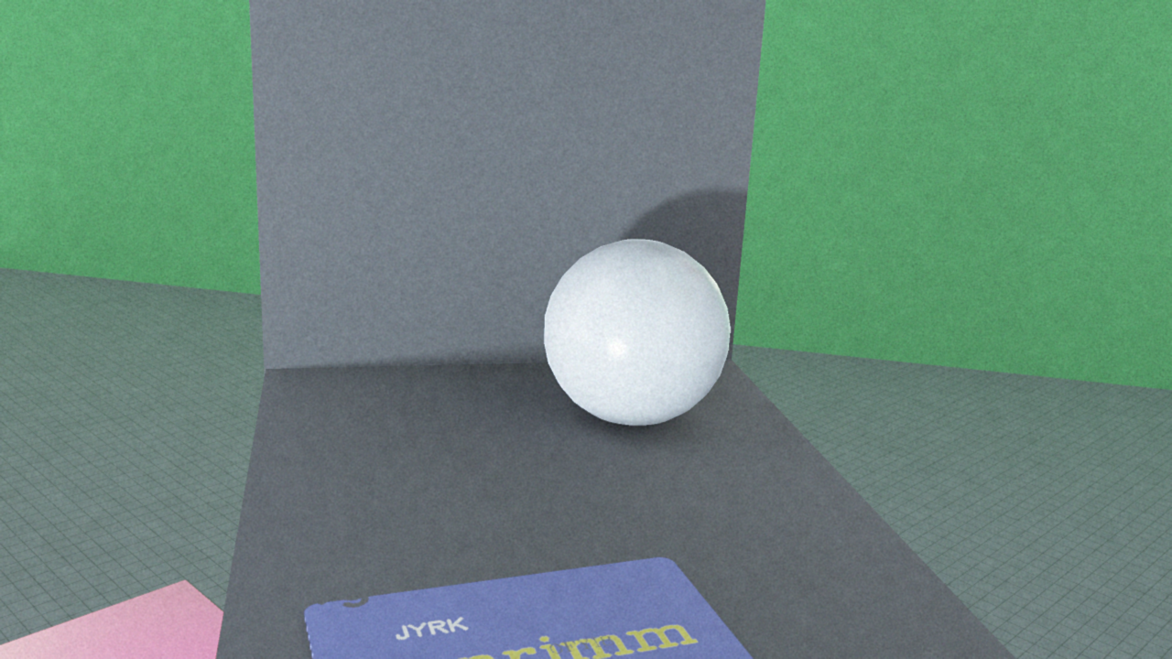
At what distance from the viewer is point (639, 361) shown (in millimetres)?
319

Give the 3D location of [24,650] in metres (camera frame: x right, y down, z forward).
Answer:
(-0.510, 0.291, 1.025)

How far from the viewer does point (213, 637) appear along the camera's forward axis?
1059 mm

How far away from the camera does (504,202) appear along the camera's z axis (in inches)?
14.91

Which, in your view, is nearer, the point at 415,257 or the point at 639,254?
the point at 639,254

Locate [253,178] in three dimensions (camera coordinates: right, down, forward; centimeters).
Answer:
(-122.4, -55.4, 415.7)

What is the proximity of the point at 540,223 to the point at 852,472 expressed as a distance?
2777 millimetres

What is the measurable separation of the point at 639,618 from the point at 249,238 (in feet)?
13.79

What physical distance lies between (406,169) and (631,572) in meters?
0.17

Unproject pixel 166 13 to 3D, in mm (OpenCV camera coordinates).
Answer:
(-1496, -1127, 4027)

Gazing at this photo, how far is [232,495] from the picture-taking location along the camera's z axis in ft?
8.94

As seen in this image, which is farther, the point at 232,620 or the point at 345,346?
the point at 345,346

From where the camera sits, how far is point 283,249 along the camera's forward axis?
369 mm

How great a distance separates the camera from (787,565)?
272mm

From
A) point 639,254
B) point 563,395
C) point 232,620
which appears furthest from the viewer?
point 563,395

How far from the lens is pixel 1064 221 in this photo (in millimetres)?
3688

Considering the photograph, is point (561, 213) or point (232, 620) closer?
point (232, 620)

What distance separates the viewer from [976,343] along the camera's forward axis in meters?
3.86

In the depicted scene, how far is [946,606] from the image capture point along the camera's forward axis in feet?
0.85

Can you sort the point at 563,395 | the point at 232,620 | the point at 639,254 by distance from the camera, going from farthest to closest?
the point at 563,395
the point at 639,254
the point at 232,620

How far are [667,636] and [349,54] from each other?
210 millimetres

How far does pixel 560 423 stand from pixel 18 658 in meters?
0.87
